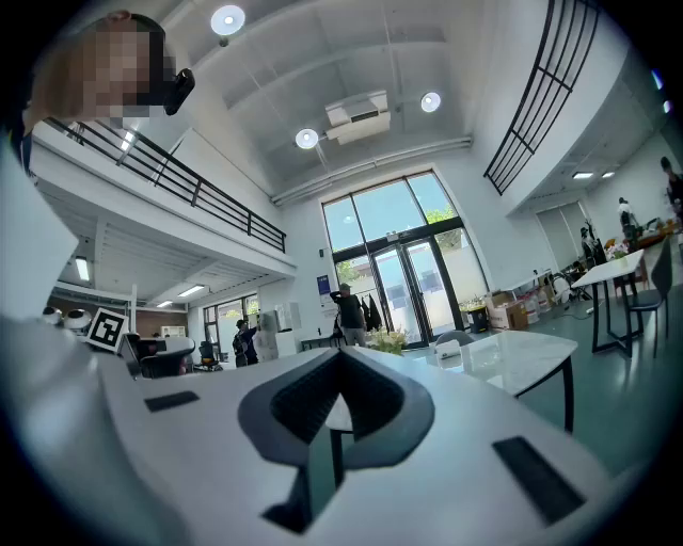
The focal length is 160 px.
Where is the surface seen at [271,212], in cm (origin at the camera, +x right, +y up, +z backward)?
(-202.2, 156.2, -428.2)

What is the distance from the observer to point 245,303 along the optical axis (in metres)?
4.65

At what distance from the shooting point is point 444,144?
11.049ft

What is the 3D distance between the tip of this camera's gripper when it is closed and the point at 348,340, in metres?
3.02

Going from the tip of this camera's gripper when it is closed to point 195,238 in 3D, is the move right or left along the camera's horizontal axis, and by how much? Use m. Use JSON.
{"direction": "left", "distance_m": 2.067}

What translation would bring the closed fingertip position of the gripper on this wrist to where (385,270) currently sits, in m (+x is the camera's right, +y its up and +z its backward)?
(1.084, -0.029, -3.756)

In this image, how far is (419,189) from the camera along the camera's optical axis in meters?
4.10

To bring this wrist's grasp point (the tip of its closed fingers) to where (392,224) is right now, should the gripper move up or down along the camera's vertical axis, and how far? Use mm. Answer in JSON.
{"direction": "up", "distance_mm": 1177}

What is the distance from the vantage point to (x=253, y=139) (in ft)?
10.96

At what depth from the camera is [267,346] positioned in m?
3.43

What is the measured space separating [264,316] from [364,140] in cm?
562.6

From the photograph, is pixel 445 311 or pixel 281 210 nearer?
pixel 445 311

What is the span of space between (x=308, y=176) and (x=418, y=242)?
3.80 meters

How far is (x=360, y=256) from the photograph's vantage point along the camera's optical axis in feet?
13.37

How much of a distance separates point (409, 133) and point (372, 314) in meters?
5.38

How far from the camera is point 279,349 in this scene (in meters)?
3.27

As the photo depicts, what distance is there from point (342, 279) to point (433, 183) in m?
3.85

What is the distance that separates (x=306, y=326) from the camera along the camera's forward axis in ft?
12.17

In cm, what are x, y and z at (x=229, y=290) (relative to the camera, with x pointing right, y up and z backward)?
(-361.4, -76.6, -455.5)

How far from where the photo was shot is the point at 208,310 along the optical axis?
510.5 cm

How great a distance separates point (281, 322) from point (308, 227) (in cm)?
261.0

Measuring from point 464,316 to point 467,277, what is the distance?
91.7cm

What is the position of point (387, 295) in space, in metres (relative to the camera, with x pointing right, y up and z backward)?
(1.096, -0.691, -3.713)

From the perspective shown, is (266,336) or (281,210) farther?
(281,210)
